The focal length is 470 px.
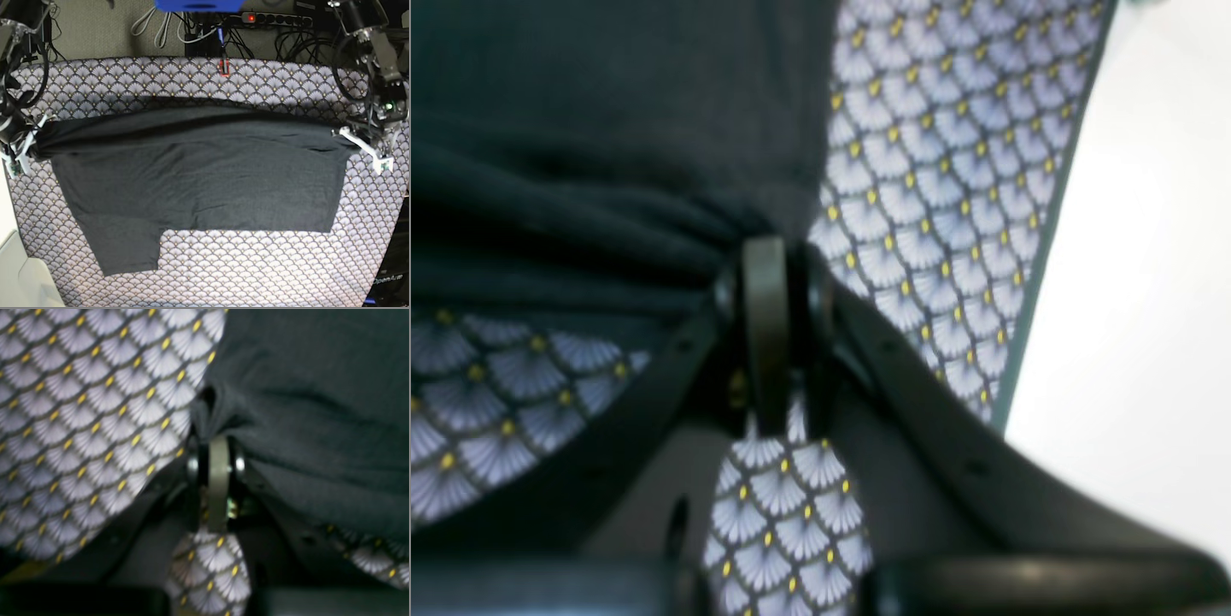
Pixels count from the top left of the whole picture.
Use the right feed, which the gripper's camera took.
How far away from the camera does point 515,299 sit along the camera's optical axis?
0.185 meters

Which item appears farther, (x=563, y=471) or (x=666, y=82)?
(x=666, y=82)

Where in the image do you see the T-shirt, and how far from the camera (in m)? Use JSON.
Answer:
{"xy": [523, 146], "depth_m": 0.190}

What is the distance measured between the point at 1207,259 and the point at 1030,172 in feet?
0.646

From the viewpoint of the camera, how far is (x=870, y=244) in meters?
0.275

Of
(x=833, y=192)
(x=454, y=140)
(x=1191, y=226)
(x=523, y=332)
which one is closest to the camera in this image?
(x=454, y=140)

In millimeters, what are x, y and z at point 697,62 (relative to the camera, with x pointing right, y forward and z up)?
(-60, 221, 118)

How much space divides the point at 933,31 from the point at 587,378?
11.03 inches

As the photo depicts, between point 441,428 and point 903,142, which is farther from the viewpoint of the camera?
point 903,142

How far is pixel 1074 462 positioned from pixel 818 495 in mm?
190

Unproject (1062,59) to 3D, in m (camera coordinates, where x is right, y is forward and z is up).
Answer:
(0.165, 0.331, 0.170)

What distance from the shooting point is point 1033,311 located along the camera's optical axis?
31.9 centimetres

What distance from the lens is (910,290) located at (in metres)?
0.283

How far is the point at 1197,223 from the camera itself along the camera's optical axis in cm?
39.0

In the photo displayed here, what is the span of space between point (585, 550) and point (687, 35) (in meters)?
0.237

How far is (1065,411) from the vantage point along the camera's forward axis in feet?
1.086

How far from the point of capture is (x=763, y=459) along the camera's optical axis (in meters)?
0.251

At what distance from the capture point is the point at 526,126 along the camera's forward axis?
0.627ft
